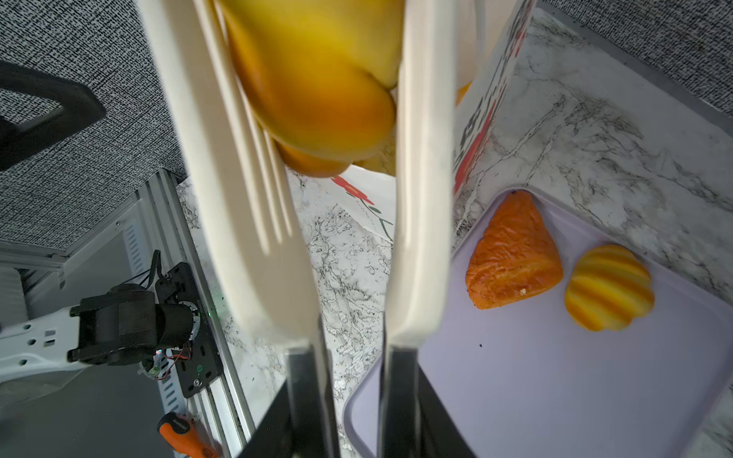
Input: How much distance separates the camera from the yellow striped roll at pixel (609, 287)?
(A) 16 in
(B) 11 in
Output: B
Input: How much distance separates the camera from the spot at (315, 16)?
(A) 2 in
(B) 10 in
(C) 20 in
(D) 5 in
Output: A
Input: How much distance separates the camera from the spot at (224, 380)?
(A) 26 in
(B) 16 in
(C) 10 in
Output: B
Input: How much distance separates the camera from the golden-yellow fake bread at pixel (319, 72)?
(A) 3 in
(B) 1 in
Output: A
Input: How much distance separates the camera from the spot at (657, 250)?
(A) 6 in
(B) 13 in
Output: B
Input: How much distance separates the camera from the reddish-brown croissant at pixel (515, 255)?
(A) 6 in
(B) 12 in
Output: B
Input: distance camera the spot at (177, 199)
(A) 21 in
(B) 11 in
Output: A
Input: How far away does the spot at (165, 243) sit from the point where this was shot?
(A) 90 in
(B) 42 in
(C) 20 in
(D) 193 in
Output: C
